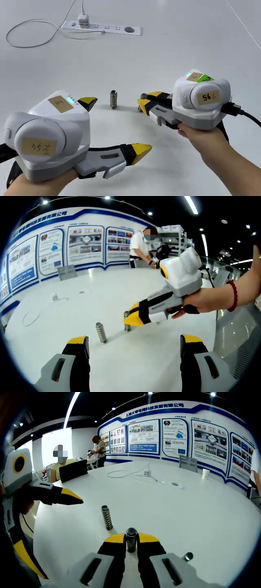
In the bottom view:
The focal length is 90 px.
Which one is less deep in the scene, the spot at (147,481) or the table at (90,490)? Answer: the table at (90,490)
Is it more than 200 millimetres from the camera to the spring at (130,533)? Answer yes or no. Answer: no
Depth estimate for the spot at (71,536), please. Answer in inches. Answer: about 5.4 inches
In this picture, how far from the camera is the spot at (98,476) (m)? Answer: about 0.524 metres
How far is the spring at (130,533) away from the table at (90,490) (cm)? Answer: about 30.8 centimetres
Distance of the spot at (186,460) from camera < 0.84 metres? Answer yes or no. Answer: no
